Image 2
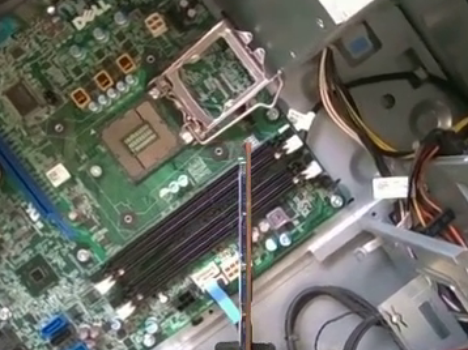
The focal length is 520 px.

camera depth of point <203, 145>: 34 centimeters
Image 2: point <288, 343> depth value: 35 centimeters
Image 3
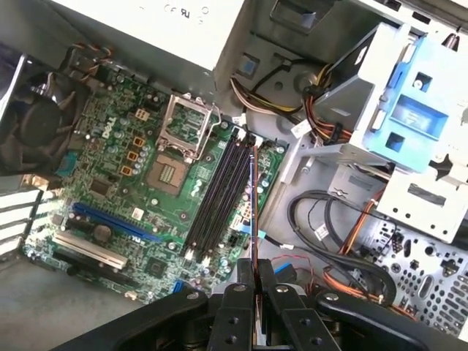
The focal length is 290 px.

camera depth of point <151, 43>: 19 centimeters
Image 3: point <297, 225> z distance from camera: 36 centimeters
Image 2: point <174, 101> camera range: 33 centimeters
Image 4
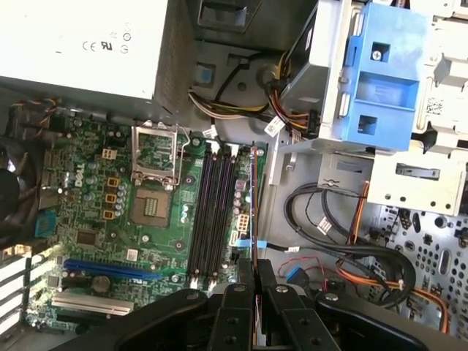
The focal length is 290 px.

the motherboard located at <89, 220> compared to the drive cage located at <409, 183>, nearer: The drive cage
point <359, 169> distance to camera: 29 centimeters
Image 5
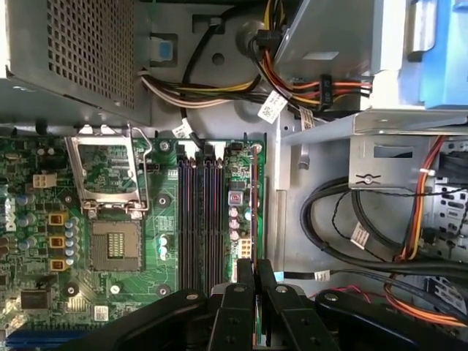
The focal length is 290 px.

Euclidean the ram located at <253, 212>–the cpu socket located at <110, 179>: 12 centimeters
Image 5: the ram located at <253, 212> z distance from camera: 23 centimeters
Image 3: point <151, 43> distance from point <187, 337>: 18 centimeters
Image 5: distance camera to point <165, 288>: 24 centimeters
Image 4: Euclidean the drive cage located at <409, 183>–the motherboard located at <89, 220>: 32 centimeters
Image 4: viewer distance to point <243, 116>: 32 centimeters
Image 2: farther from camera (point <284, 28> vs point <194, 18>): Point <194, 18>
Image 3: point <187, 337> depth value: 10 centimeters
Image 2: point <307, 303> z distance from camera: 37 centimeters
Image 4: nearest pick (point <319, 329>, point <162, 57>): Point <319, 329>
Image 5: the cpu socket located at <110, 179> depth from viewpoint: 23 centimeters
